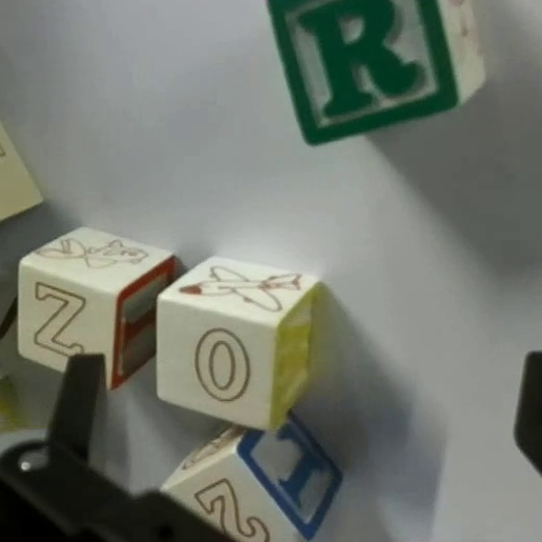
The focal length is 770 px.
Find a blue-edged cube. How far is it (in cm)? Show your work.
Position in the image: (266, 487)
Edges: (211, 442), (323, 519)
Size in the image = sqrt((323 - 211)**2 + (519 - 442)**2) = 136 px
Actual size ~ 3.4 cm
Depth = focal length * actual size / size in the image = 770 * 3.4 / 136 = 19.2 cm
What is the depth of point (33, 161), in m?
0.229
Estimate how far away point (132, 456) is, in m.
0.254
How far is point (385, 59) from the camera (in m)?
0.140
